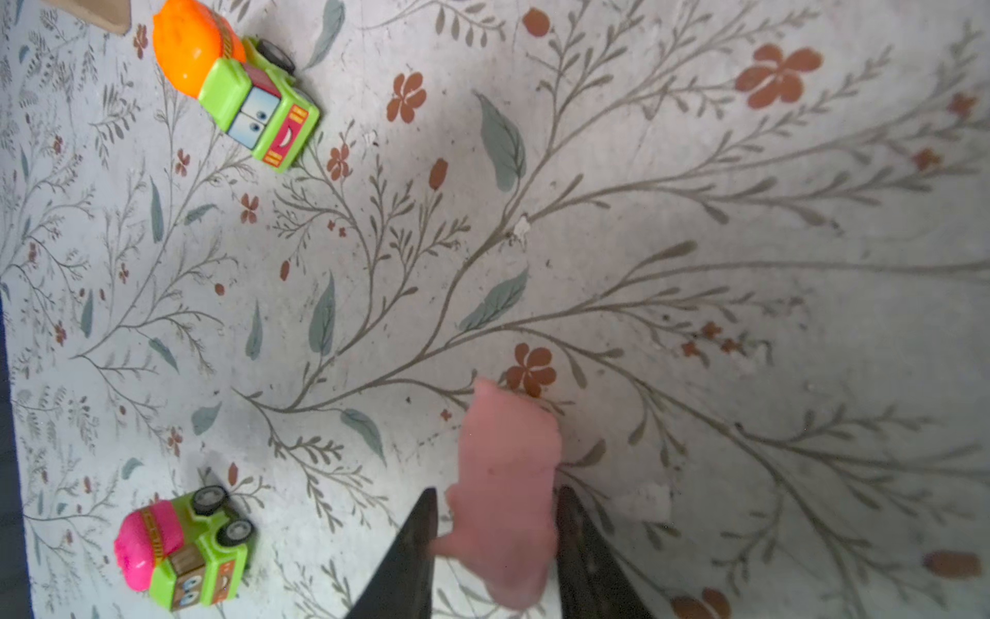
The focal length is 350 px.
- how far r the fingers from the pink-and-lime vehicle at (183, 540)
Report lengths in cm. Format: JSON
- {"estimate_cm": 15.1}
